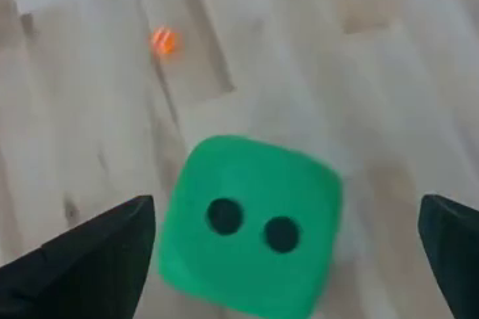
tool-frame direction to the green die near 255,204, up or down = down
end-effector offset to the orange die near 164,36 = left: 7.2 centimeters, up: 1.9 centimeters and forward: 21.0 centimeters
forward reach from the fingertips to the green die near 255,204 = 7.6 centimeters
